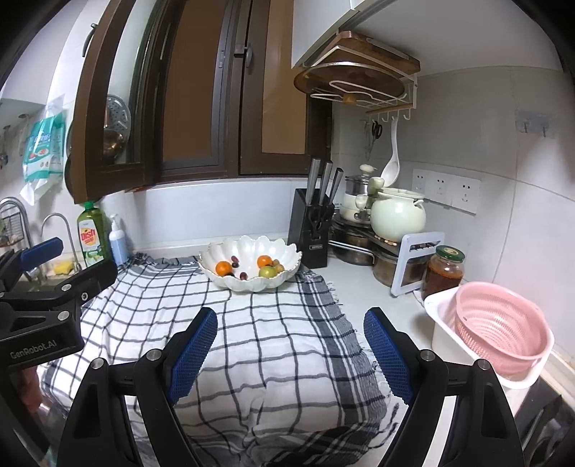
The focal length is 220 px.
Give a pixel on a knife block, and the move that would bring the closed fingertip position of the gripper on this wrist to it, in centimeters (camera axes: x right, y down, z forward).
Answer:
[313,224], offset (6.0, -9.8, 47.2)

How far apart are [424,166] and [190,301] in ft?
2.497

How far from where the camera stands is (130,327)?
36.0 centimetres

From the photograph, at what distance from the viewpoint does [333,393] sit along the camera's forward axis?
10.70 inches

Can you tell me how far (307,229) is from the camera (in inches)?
24.70

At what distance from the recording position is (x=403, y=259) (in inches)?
18.41

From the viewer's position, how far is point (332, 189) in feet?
1.855

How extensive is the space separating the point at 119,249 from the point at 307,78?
81.2cm

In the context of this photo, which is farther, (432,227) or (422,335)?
(432,227)

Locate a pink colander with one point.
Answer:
(501,328)

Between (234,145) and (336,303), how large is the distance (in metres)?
0.609

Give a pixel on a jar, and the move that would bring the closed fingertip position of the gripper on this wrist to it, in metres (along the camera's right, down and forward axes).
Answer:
(444, 272), offset (0.357, 0.021, 0.295)

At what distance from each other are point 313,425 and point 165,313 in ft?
1.254

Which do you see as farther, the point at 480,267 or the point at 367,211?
the point at 367,211

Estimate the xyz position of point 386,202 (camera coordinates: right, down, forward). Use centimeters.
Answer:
(23.5, -11.1, 50.1)

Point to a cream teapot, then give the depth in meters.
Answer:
[397,218], 0.489 meters

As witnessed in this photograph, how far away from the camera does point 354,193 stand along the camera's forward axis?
26.16 inches

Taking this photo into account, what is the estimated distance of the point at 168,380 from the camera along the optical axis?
6.2 cm

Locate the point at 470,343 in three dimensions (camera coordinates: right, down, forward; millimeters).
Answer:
(274, 147, 231)

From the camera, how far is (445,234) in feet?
1.721

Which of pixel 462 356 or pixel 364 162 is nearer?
pixel 462 356
